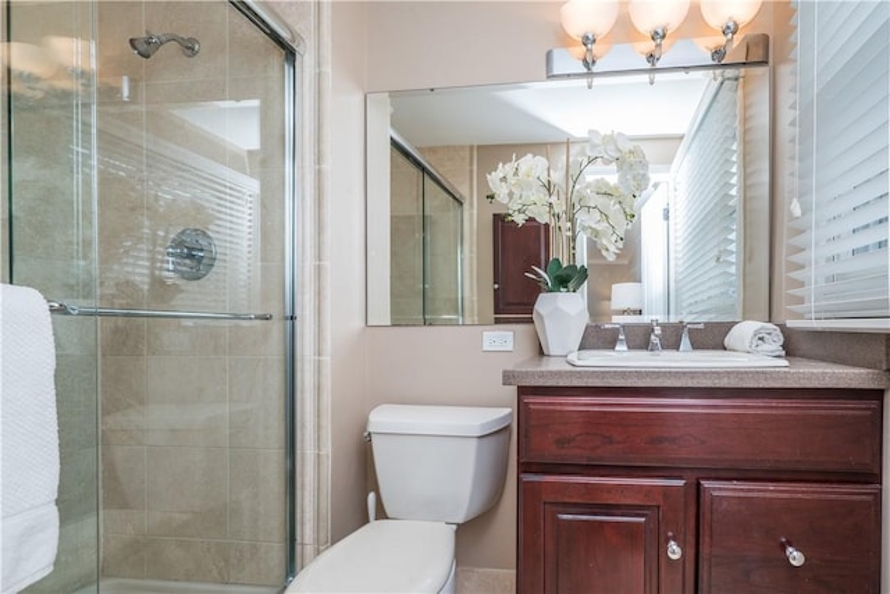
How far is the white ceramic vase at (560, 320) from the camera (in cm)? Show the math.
Edges: (560, 291), (560, 356)
True size: about 20.6 cm
Size in pixels = 356 - 291 = 65 px
Focal length: about 560 px
Distance from the camera = focal length * true size / size in pixels = 560 * 20.6 / 65 = 177.5 cm
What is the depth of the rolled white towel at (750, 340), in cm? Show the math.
Edges: (725, 336), (784, 344)
True size: about 17.4 cm
Size in pixels = sqrt((784 - 725)^2 + (344 - 336)^2) = 60 px
Distance from the camera = focal length * true size / size in pixels = 560 * 17.4 / 60 = 162.4 cm
